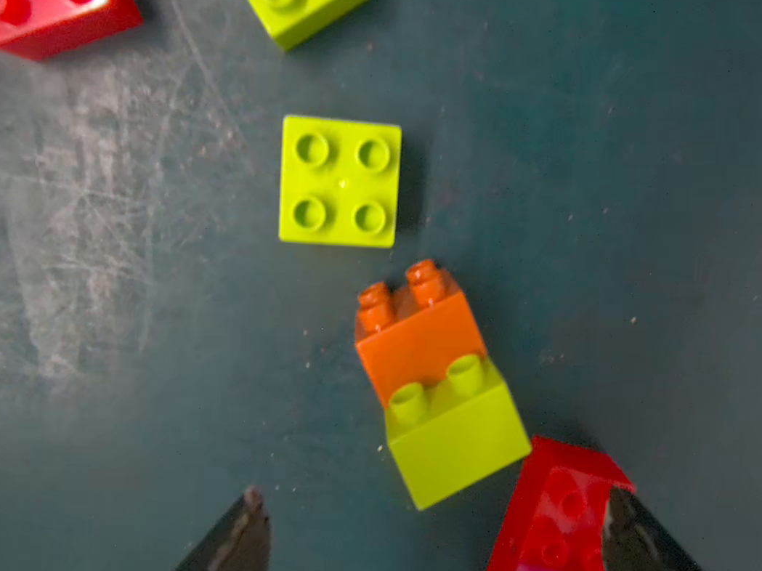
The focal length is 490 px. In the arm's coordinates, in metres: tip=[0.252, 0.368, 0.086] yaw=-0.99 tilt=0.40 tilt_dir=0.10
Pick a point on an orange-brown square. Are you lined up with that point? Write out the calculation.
Orange-brown square: at (418, 335)
Where the gripper would land: (400, 449)
Offset right in the picture ≈ 0.006 m
Offset up in the picture ≈ 0.024 m
Picture right, in the arm's axes = (cos(yaw), sin(yaw)) = (cos(-0.99), sin(-0.99)) = (0.549, -0.836)
Picture up, in the arm's axes = (-sin(yaw), cos(yaw)) = (0.836, 0.549)
Move = offset right × picture right + offset up × picture up = 0.006 × (0.549, -0.836) + 0.024 × (0.836, 0.549) = (0.023, 0.008) m
New position = tip + move = (0.252, 0.368) + (0.023, 0.008) = (0.275, 0.376) m
Length of the move = √(0.023² + 0.008²) = 0.024 m
Lined up (within 0.02 m)? 0.024 ≥ 0.02, so no
